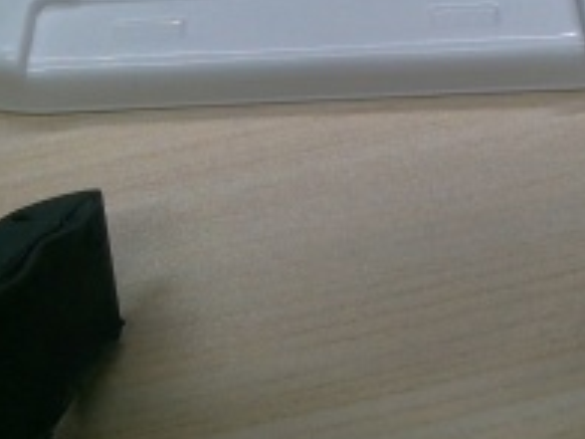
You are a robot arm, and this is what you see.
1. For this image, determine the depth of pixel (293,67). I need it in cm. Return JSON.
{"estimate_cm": 10.9}
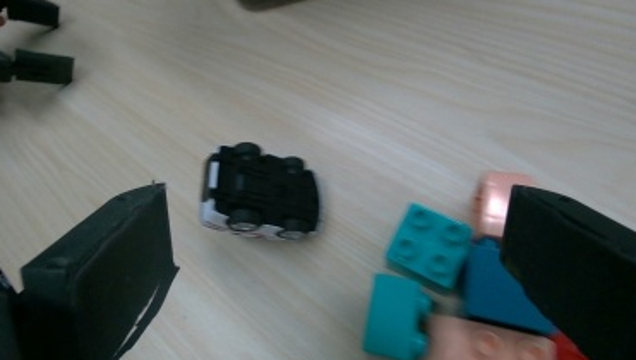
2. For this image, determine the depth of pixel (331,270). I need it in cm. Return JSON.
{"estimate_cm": 20.0}
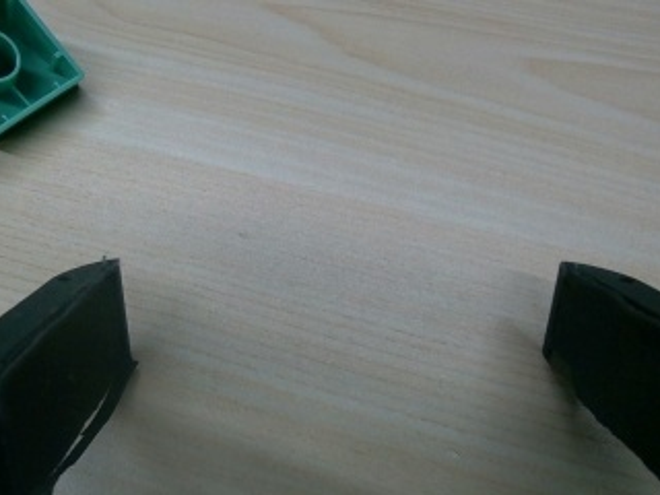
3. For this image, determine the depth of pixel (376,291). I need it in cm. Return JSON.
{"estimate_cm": 10.6}
